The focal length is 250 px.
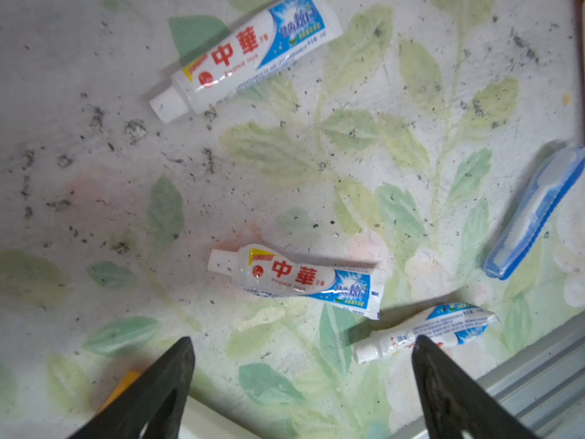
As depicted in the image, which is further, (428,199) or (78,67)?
(428,199)

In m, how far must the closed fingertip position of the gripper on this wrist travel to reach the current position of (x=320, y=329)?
0.07

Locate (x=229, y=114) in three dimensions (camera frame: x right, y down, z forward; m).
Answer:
(-0.033, -0.052, 0.131)

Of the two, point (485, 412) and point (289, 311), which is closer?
point (485, 412)

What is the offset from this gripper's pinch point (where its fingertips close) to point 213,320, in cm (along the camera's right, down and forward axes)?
(-5.0, 0.6, 4.9)

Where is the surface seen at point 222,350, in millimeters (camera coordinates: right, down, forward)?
(-41, 71, 148)

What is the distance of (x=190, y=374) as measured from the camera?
0.10 m

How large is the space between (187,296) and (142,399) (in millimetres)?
73

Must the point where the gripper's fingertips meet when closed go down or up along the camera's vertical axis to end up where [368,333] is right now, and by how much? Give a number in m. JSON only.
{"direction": "down", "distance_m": 0.024}

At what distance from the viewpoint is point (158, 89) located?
12.4 cm

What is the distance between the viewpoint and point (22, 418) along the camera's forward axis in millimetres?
135

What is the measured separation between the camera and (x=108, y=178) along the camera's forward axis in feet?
0.41

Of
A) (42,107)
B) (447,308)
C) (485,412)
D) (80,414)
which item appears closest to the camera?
(485,412)

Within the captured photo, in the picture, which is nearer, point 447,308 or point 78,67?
point 78,67

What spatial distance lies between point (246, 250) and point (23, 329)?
4.43 inches

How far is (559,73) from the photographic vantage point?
0.16m

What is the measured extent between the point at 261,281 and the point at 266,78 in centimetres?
10.2

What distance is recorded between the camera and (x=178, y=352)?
0.09 metres

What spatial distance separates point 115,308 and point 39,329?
0.03 metres

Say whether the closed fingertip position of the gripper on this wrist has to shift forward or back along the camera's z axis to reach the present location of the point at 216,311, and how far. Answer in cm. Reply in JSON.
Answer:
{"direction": "forward", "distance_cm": 4.8}

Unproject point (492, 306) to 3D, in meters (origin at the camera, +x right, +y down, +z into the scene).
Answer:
(0.153, 0.062, 0.181)

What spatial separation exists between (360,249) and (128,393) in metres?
0.12

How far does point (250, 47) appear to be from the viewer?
0.12 m

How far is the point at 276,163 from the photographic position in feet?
0.46

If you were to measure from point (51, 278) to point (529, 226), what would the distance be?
28.5cm

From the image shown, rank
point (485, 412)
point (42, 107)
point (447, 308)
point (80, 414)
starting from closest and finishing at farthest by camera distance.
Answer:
point (485, 412), point (42, 107), point (80, 414), point (447, 308)

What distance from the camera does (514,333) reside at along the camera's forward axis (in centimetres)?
19.0
